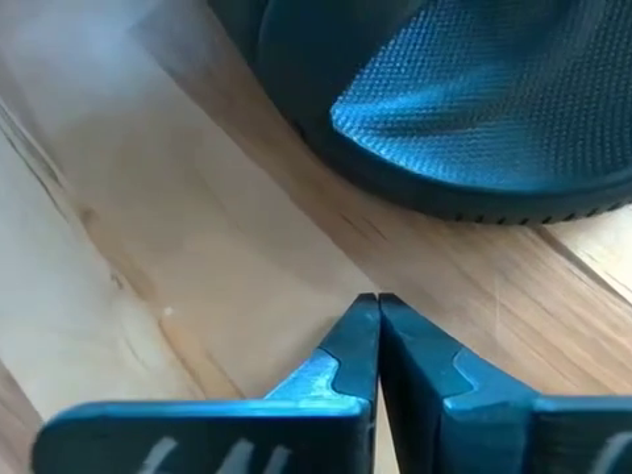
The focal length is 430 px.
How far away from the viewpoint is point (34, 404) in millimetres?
119

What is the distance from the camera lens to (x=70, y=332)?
12.3cm

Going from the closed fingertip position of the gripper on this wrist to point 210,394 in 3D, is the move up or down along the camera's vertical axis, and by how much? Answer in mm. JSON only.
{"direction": "down", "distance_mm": 23}

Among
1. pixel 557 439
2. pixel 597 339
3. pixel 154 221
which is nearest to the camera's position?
pixel 557 439

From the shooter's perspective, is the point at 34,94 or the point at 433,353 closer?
the point at 433,353

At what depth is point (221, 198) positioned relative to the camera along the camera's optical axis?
127 mm

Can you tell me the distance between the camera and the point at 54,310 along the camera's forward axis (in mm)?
125

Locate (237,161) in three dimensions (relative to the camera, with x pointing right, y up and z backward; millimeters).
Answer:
(-23, 23, -130)

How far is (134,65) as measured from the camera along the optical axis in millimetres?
142

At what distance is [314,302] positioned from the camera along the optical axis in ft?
0.383

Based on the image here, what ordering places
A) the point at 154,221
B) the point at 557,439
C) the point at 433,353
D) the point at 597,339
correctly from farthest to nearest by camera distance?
the point at 154,221
the point at 597,339
the point at 433,353
the point at 557,439

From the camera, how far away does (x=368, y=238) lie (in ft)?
0.391

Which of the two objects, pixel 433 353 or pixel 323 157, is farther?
pixel 323 157

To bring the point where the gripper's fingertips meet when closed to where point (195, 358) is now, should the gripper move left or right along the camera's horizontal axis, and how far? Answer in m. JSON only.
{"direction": "left", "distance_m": 0.049}

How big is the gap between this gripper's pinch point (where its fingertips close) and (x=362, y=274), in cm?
1.3

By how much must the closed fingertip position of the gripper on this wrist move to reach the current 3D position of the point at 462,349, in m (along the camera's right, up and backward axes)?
(0.009, -0.001, 0.036)

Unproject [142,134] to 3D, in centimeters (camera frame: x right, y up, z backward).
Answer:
(-5.4, 3.2, -13.5)

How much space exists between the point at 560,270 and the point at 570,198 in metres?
0.023

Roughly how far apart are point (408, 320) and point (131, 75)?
0.388 ft

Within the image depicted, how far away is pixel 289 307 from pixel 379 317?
0.036m

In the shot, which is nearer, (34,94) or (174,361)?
(174,361)

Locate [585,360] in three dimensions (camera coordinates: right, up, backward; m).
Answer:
(0.069, -0.032, -0.105)

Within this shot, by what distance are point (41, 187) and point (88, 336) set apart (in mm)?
49

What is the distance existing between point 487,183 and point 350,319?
4.8 cm

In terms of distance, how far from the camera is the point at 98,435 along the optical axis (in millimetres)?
36

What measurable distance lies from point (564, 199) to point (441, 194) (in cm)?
2.9

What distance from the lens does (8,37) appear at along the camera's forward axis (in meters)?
0.150
